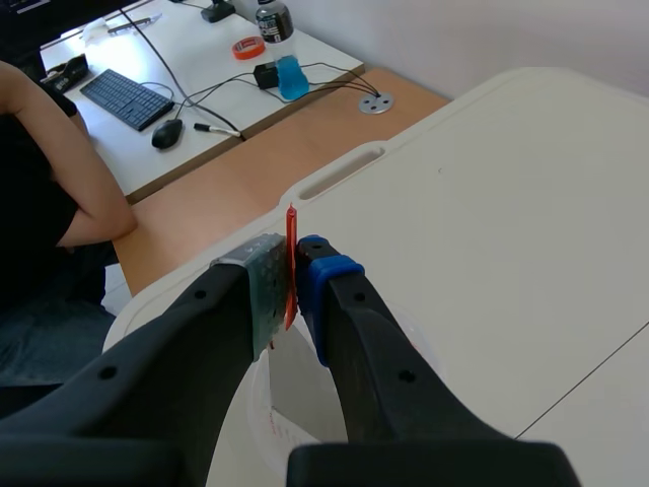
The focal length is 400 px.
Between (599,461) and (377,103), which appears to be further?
(377,103)

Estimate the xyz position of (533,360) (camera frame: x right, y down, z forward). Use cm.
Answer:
(13.2, 7.7, 25.5)

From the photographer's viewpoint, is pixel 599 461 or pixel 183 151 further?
pixel 183 151

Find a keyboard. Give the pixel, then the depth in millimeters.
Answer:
[127, 96], 1061 millimeters

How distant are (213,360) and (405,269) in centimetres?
24.8

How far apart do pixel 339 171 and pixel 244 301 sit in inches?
13.24

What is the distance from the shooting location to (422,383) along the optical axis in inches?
2.55

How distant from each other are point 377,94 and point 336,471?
904 mm

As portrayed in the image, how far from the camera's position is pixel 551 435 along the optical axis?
227mm

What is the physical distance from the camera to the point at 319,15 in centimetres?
102.5

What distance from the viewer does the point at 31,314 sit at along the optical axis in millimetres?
837

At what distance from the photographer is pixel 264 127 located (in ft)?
2.912

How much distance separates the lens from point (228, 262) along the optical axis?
0.103 meters

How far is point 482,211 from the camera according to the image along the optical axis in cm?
33.8

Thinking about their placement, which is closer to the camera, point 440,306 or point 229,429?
point 229,429

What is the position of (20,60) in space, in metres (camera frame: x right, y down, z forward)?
(-0.828, -0.484, 1.046)

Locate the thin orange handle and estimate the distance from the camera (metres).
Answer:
(291,255), 0.126 metres

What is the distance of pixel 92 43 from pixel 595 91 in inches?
63.21

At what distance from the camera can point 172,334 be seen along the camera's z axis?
0.242ft
